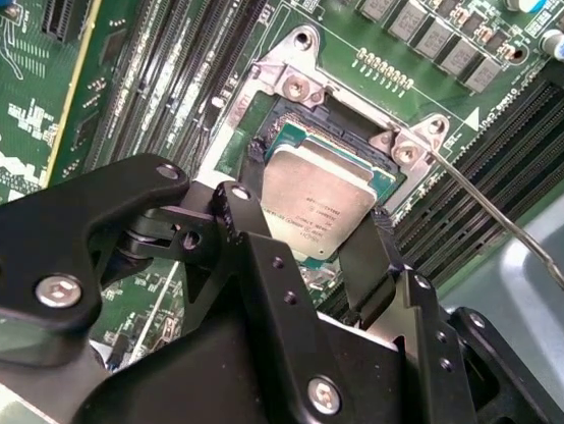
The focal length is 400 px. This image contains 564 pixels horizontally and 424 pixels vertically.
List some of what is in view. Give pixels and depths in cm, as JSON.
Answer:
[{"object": "silver-topped cpu", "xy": [318, 204], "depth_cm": 14.7}, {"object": "thin metal lever", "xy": [486, 204], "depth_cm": 11.4}]

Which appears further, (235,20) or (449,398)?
(235,20)

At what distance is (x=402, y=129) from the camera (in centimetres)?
14.0

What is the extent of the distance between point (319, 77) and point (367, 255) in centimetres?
6.2

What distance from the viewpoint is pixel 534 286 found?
0.158 m

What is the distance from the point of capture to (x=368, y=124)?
0.144 meters

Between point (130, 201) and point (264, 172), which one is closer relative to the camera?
point (130, 201)

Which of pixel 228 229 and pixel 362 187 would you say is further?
pixel 362 187

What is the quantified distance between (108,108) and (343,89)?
0.266 feet

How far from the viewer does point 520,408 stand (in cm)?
9.0

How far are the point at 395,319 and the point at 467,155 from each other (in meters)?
0.077

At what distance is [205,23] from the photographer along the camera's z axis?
0.126m

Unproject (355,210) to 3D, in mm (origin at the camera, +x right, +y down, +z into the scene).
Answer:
(27, -1, 148)

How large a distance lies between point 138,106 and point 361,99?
7.7cm

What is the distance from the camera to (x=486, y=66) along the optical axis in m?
0.125

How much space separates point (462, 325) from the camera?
0.110 meters

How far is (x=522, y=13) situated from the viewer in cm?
12.3

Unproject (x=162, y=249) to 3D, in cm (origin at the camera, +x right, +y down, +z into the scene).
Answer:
(-3.0, 0.9, 10.1)
